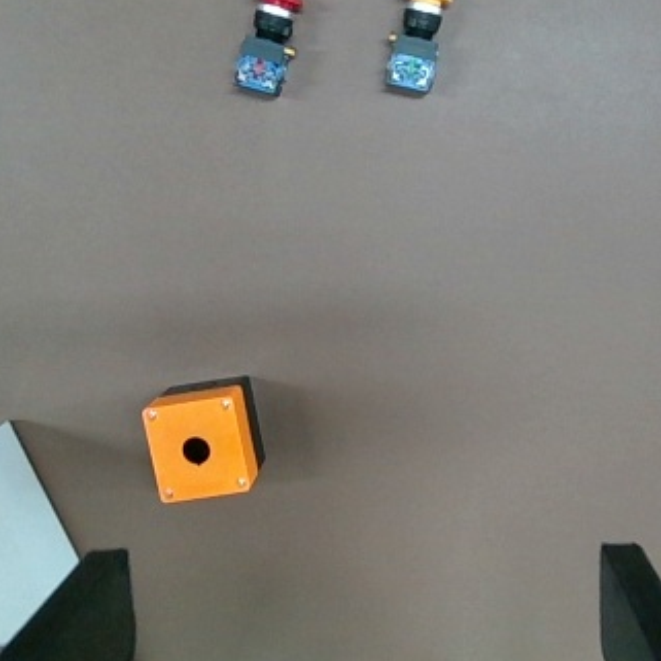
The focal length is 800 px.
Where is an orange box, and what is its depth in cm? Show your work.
Position in the image: (200, 427)
Edge pixels: (194, 383), (213, 495)
Apparent size = √((213 − 194)² + (495 − 383)²) = 114 px
Real size ≈ 8.9 cm
Depth = focal length × real size ÷ apparent size = 800 × 8.9 ÷ 114 = 62.5 cm
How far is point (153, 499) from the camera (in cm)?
68.5
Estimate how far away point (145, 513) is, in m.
0.69
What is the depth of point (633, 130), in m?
0.64
